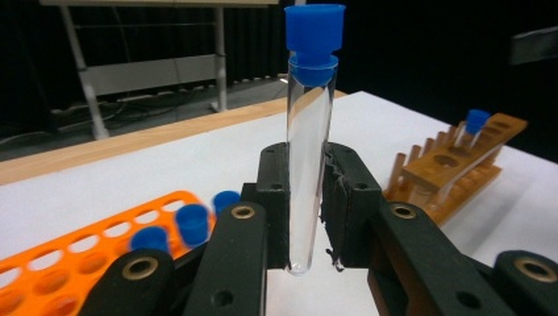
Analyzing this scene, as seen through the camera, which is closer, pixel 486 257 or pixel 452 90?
pixel 486 257

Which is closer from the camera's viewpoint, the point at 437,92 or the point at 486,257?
the point at 486,257

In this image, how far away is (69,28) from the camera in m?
1.270

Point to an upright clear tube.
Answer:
(309,152)

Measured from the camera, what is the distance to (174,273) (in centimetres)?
6.1

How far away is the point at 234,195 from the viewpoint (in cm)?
15.5

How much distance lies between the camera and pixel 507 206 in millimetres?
353

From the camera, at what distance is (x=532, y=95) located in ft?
2.576

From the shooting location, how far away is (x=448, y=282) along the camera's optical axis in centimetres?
5.0

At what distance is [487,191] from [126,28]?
1961mm

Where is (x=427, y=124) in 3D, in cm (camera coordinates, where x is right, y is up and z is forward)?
(28.4, 6.6, 54.8)

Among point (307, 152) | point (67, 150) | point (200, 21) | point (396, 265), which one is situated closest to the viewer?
point (396, 265)

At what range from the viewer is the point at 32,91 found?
128.3 cm

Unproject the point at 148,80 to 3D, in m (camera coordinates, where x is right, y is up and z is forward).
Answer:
(-0.753, 0.445, 1.633)

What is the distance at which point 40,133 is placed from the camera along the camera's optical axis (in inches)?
63.27

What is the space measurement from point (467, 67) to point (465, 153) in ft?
2.642

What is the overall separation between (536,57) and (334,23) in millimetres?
300

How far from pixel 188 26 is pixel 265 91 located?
74.5cm
